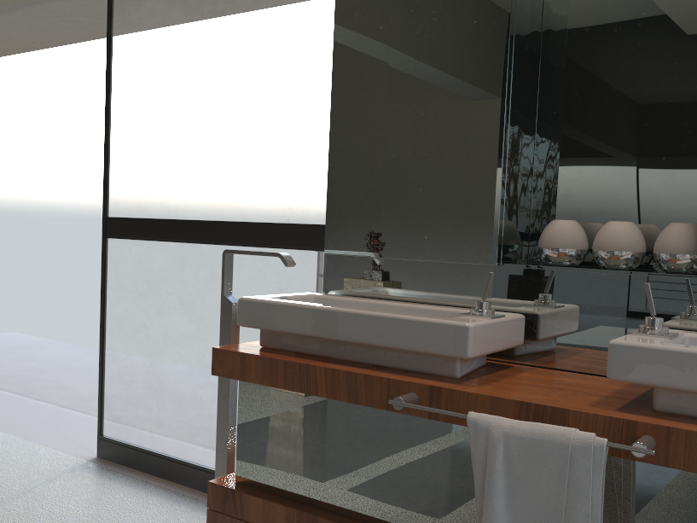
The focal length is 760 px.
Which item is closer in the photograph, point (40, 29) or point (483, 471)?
point (483, 471)

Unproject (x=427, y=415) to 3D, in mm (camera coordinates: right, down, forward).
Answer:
(188, 367, 1800)

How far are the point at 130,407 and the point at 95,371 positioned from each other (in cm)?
362

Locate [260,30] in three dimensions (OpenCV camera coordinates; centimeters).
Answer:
(-63, -166, 547)

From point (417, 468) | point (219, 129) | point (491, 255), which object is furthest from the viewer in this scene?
point (219, 129)

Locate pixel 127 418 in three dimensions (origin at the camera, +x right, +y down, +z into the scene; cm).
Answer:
(-249, 177, 839)

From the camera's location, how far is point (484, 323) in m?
1.86

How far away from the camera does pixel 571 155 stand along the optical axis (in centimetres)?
230

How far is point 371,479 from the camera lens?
1.95 metres

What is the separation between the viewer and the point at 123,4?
9.51 m

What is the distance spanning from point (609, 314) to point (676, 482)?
57 cm

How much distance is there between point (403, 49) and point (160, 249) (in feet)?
12.5

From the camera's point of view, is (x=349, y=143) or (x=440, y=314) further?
(x=349, y=143)

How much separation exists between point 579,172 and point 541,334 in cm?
51

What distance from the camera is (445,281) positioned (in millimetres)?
2288

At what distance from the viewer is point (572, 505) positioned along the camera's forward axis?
1.52 m

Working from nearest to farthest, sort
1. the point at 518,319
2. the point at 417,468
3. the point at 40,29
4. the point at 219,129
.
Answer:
the point at 417,468
the point at 518,319
the point at 40,29
the point at 219,129

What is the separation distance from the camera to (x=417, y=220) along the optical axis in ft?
7.61

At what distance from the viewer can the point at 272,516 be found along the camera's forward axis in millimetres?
2070

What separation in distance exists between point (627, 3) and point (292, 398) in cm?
147

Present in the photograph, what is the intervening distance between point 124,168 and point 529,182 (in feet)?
14.3

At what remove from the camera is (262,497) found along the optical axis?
2098mm
